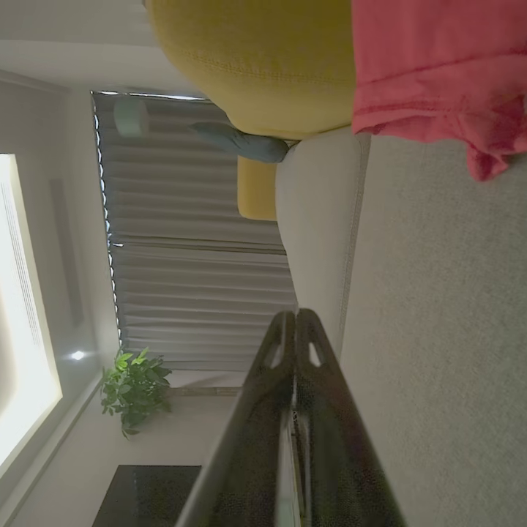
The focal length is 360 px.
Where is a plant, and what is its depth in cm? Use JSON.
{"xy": [133, 388], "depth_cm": 346.5}
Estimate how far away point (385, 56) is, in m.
0.178
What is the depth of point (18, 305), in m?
3.026
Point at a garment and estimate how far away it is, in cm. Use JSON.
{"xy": [466, 81], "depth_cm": 12.9}
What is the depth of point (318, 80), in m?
0.510
